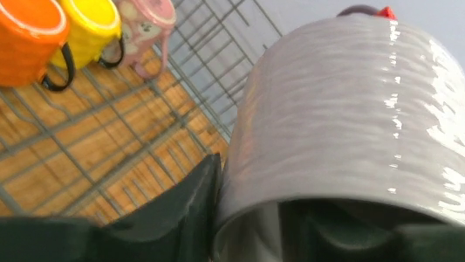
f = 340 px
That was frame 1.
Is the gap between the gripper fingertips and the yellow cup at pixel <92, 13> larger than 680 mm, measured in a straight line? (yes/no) No
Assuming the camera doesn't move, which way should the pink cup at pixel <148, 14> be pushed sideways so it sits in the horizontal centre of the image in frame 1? right
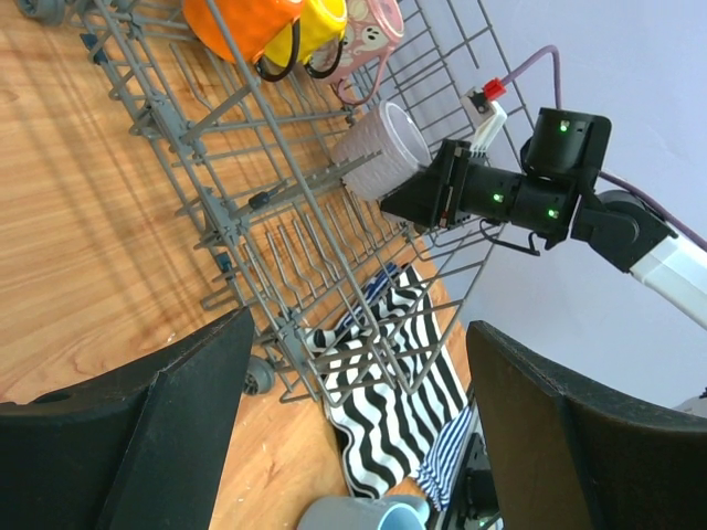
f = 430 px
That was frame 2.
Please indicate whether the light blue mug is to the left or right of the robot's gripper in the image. right
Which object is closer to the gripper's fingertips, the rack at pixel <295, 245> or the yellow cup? rack
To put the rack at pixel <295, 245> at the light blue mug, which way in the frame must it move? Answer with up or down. down
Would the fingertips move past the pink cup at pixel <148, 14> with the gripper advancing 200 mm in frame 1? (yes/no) No
